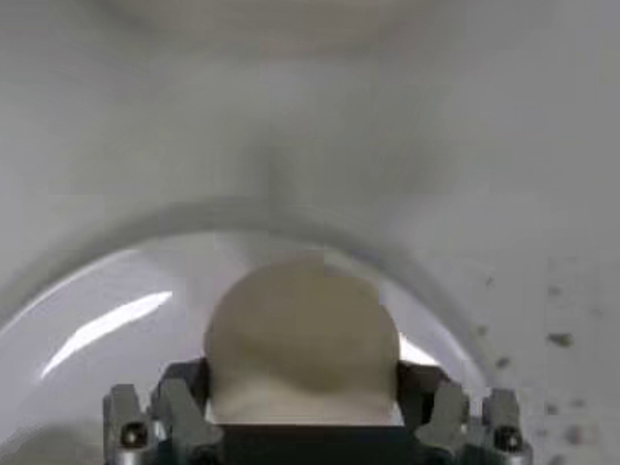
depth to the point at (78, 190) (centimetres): 32
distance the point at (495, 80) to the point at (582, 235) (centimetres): 12
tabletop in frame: yep
